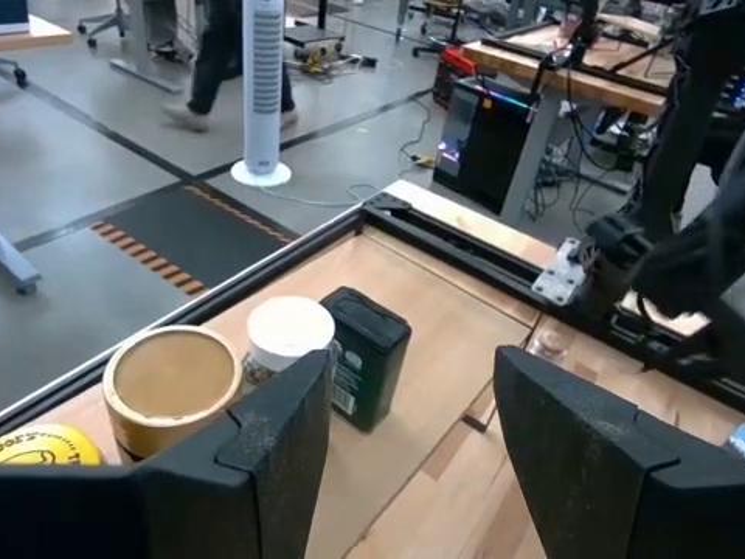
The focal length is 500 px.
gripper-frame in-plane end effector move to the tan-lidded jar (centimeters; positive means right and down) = -9.5, 6.3
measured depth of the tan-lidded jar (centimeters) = 22.5
